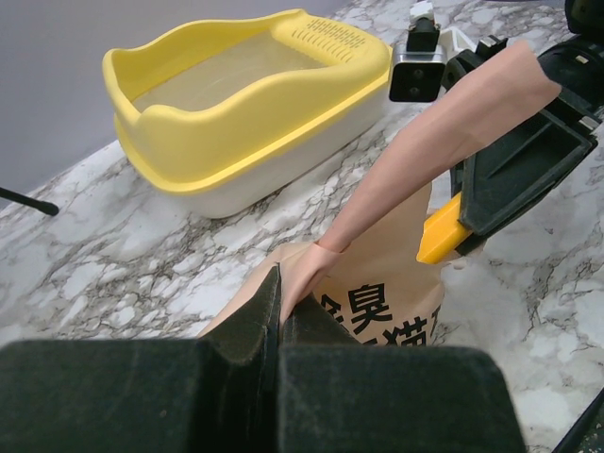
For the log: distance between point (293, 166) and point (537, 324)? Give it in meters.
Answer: 0.31 meters
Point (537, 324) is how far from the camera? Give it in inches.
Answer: 13 inches
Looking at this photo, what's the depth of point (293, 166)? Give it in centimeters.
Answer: 46 centimeters
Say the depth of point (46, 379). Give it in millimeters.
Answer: 32 millimeters
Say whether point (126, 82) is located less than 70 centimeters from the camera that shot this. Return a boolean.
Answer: true
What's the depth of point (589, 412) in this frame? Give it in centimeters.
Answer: 28 centimeters
